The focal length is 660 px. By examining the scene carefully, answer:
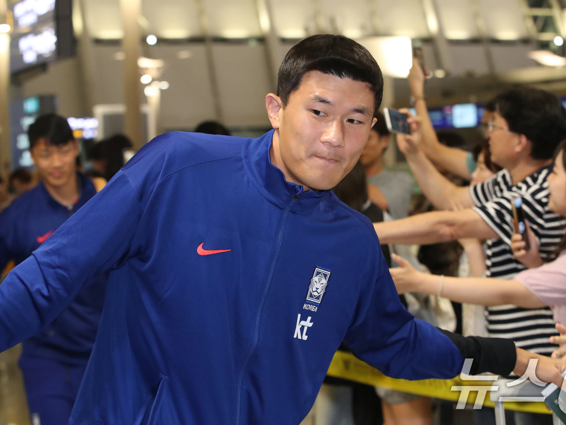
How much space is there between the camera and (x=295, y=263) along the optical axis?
1.70 metres

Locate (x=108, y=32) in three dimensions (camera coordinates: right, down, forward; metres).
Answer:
(-5.02, -5.17, 19.09)

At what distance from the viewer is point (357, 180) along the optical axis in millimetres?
3334

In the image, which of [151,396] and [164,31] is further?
[164,31]

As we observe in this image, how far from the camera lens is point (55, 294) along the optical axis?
1.47 meters

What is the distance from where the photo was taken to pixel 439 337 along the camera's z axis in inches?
80.5

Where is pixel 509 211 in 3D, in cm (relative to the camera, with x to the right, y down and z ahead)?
(103, -1, 297)

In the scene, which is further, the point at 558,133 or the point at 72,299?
the point at 558,133

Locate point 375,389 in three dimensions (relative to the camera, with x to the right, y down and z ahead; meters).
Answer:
(0.50, 0.96, 3.57)

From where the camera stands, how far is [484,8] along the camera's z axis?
69.5ft

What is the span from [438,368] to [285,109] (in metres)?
0.95

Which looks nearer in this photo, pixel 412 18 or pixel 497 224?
pixel 497 224

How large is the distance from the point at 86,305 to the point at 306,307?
1843 millimetres

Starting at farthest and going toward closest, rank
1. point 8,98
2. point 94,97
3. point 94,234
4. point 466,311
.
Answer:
point 94,97 → point 8,98 → point 466,311 → point 94,234

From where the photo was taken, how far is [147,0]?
19246mm

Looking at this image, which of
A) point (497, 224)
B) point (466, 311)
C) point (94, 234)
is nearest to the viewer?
point (94, 234)

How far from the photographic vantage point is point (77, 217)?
154 cm

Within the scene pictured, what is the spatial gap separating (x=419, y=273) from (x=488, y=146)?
1616 millimetres

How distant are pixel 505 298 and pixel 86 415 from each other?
5.80ft

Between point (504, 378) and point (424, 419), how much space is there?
2.54 feet

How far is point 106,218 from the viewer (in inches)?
60.7

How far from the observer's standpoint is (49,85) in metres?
18.8

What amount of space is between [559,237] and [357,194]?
0.98m
